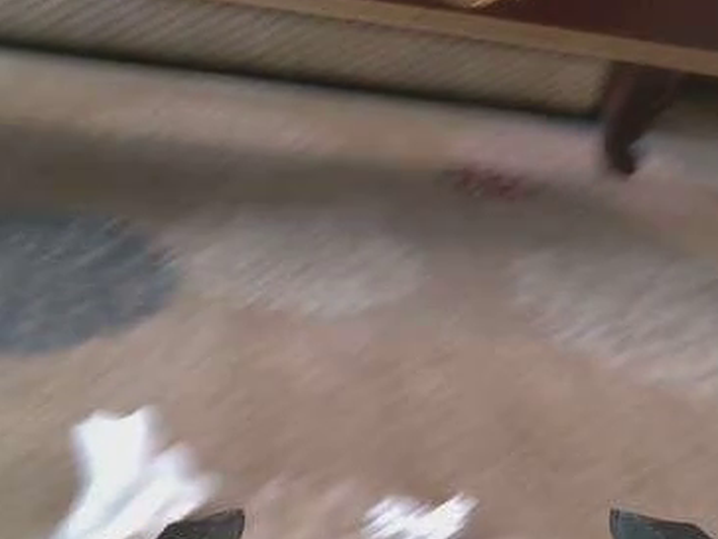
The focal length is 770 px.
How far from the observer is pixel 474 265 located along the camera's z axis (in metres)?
1.059

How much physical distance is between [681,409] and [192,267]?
569 mm

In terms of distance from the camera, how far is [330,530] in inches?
21.45

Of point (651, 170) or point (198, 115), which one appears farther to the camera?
point (651, 170)

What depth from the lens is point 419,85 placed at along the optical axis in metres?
1.987

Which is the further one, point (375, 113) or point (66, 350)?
point (375, 113)

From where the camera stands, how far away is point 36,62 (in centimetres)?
180.1

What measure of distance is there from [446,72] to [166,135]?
833 millimetres

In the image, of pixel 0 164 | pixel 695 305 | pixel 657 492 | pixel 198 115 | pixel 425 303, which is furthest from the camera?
pixel 198 115

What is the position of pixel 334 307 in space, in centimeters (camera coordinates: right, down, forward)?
(-2.7, 4.4, 88.4)

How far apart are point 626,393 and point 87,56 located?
155.8 cm

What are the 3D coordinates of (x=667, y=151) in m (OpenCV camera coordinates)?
(0.771, -0.294, 1.932)

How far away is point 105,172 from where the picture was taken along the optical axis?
1.190m

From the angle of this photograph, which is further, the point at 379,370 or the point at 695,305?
the point at 695,305

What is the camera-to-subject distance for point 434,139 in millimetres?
1671

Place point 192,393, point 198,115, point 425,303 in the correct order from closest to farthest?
point 192,393, point 425,303, point 198,115

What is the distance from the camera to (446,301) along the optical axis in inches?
36.94

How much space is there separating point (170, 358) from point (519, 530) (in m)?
0.362

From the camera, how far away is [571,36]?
0.785 metres

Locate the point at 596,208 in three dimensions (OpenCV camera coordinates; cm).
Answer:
(43.0, -10.9, 139.7)

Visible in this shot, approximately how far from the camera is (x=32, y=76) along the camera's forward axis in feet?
5.512

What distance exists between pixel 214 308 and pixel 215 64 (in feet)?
3.987

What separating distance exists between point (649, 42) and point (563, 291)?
1.124 feet
